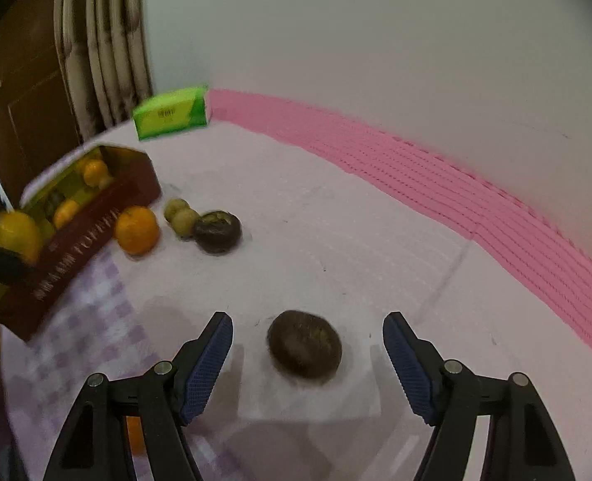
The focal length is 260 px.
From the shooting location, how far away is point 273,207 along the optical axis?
9.16 inches

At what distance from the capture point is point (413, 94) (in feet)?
0.970

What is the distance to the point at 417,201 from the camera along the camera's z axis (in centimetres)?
24.1

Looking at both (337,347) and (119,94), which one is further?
(119,94)

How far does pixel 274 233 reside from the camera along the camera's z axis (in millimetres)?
210

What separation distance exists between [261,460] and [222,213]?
0.568 feet

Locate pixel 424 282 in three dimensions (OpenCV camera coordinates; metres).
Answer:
(0.096, 0.031, 0.174)

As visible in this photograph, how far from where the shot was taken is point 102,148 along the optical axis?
0.905 feet

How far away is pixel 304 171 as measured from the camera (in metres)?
0.274

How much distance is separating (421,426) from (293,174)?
25.3 cm

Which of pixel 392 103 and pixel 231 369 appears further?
pixel 392 103

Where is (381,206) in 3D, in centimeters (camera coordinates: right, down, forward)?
(8.1, -3.2, 23.3)

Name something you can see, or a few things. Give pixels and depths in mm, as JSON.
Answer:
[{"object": "dark round fruit", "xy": [304, 349], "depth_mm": 117}]

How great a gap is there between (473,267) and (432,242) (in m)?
0.044

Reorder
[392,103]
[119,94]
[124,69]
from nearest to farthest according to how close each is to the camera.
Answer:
[392,103] < [124,69] < [119,94]

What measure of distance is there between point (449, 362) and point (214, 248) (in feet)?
0.559

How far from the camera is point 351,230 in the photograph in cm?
21.1

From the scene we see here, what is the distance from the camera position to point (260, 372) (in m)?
0.133
